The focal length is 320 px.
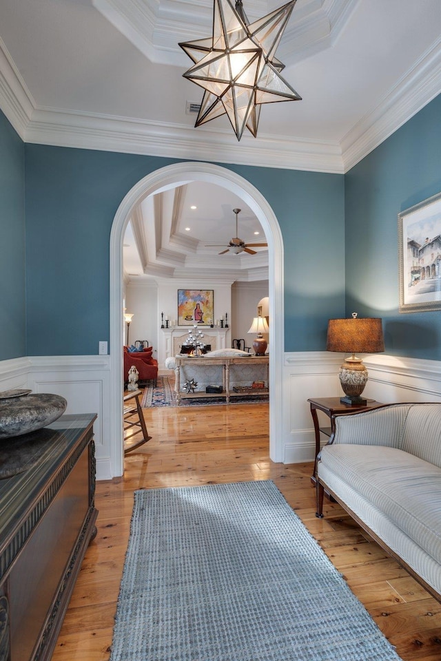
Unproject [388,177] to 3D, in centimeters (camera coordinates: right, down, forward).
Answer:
(140, -126, 263)

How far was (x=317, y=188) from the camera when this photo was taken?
3223 mm

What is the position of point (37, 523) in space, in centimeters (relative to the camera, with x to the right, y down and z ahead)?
(-59, 63, 103)

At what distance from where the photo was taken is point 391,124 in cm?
256

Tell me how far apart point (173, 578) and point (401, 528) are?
1.14 metres

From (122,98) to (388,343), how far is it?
291cm

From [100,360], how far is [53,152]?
5.97 feet

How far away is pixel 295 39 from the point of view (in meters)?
2.06

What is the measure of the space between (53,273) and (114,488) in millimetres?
1868

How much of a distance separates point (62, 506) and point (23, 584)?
41 cm

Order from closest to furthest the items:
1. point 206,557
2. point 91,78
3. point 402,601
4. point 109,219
point 402,601 → point 206,557 → point 91,78 → point 109,219

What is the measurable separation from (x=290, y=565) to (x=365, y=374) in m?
1.46

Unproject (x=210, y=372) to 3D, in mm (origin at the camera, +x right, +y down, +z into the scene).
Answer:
(-180, 751, 5734)

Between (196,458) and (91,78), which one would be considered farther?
(196,458)

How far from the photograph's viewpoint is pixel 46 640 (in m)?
1.10

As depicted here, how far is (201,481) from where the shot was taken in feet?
8.75

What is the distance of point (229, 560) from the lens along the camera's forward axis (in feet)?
5.76

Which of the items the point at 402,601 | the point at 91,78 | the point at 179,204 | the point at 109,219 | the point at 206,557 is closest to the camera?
the point at 402,601

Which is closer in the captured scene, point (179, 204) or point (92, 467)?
point (92, 467)

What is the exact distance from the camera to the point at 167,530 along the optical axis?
2.02 meters

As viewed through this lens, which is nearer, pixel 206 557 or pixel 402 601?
pixel 402 601

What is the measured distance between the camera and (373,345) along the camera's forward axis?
2354mm

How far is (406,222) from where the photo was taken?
2422mm
